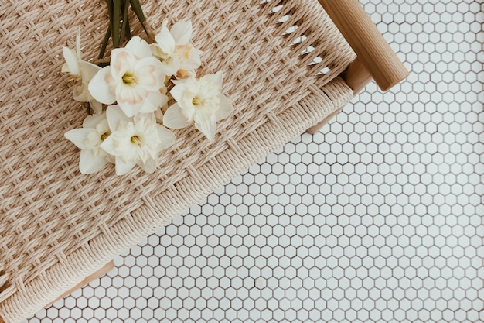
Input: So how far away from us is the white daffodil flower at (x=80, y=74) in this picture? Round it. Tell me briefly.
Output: Approximately 31 inches.
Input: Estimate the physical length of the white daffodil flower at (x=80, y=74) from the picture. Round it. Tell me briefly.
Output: Looks like 3 inches.
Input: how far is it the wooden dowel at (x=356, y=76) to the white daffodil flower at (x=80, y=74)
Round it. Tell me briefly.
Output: About 12 inches apart.
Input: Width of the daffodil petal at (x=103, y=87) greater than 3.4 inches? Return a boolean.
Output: False
